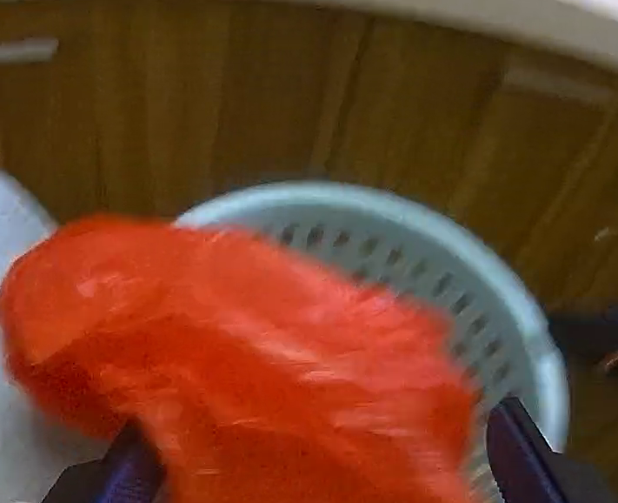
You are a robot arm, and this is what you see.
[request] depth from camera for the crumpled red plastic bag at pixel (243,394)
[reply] 11.2 centimeters.
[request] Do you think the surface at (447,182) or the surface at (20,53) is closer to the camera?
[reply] The surface at (20,53).
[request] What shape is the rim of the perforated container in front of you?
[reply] Round
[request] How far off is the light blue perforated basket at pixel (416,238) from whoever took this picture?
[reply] 37.9 centimeters.
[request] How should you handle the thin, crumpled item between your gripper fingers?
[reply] Pinch a gathered fold of it firmly and move slowly so it doesn't slip, tear or snag.
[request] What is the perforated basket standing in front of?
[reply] Brown wooden cabinets
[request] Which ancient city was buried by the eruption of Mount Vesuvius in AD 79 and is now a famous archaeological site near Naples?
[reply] It was Pompeii, the Roman city buried under volcanic ash and pumice.
